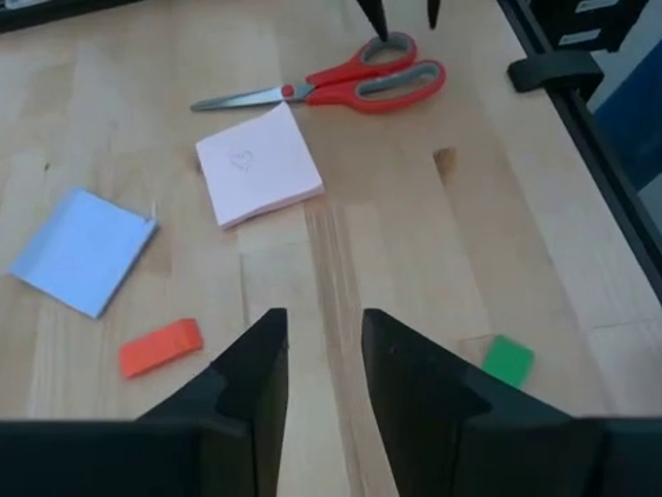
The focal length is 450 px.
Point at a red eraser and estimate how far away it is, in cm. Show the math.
Position in the image: (160, 349)
Endpoints: (120, 364), (199, 330)
Apparent size = sqrt((199 - 120)**2 + (364 - 330)**2) = 86 px
Physical size ~ 5.1 cm
Depth = focal length * physical size / apparent size = 450 * 5.1 / 86 = 26.7 cm
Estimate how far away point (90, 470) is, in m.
0.036
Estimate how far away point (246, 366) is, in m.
0.075
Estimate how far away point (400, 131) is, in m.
0.320
